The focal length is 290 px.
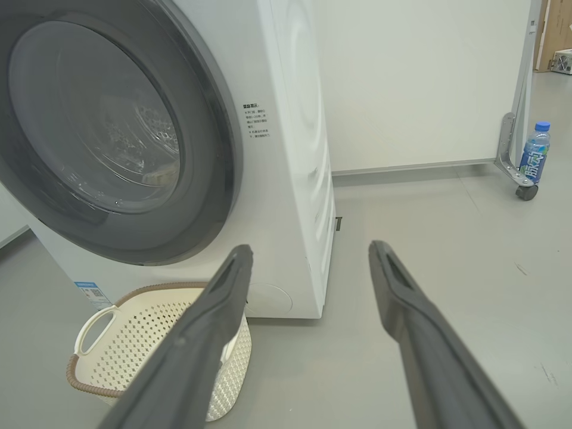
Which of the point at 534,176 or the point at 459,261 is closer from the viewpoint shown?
the point at 459,261

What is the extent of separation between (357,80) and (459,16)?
330mm

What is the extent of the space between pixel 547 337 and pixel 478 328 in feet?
0.391

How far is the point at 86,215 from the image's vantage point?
55.8cm

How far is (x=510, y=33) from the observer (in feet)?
2.581

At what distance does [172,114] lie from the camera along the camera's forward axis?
1.339ft

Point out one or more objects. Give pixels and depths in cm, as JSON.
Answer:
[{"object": "blue-capped bottle", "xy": [534, 152], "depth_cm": 87.2}]

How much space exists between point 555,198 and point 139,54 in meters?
1.129

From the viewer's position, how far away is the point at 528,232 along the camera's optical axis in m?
0.744

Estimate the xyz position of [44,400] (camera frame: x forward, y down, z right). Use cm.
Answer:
(62.7, 38.3, -49.7)

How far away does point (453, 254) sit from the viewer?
73.2cm

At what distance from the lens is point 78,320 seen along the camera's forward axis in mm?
813

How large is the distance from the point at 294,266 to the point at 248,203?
14.8 centimetres

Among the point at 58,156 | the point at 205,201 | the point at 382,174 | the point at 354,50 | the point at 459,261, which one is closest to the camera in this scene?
the point at 205,201

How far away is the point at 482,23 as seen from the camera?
786 millimetres

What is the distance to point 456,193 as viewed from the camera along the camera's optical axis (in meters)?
0.967

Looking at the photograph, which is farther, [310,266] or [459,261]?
[459,261]

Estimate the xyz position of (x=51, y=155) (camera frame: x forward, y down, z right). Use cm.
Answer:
(54.1, -10.3, -41.0)
